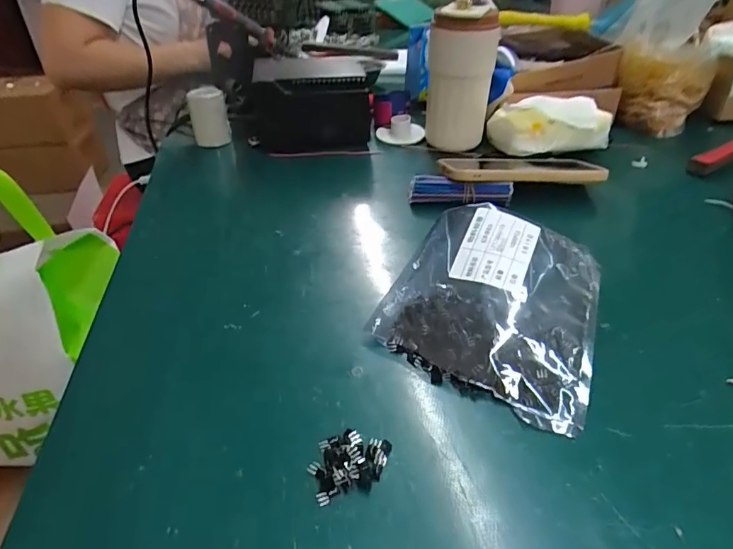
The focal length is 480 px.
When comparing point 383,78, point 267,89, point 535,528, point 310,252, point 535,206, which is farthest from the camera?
point 383,78

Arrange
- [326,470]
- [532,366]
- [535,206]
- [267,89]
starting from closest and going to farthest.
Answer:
1. [326,470]
2. [532,366]
3. [535,206]
4. [267,89]

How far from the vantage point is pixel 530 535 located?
0.735 ft

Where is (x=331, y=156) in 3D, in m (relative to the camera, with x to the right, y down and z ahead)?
(-0.044, -0.149, 0.602)

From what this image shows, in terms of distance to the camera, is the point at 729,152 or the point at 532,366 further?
the point at 729,152

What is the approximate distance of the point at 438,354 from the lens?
0.311 m

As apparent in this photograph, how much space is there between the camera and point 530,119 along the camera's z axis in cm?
55.0

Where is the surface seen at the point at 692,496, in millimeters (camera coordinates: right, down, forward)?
(165, 112, 240)

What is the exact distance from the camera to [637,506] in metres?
0.237

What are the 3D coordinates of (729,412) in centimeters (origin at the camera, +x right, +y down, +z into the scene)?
(21.6, 8.2, 28.3)

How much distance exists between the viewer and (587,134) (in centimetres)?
55.5

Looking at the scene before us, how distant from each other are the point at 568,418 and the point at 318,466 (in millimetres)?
145

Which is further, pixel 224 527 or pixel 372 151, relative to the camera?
pixel 372 151

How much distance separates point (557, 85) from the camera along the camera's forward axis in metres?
0.671

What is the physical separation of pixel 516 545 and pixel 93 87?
3.645 ft

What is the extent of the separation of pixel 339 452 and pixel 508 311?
142 mm

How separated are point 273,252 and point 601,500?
31.3 centimetres

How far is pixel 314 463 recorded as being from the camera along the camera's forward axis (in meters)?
0.255

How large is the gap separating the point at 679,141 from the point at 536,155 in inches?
9.22

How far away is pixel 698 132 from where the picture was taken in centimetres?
65.1

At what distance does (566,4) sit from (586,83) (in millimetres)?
241

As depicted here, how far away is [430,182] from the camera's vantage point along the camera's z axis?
0.494m

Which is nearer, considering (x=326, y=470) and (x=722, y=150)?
(x=326, y=470)
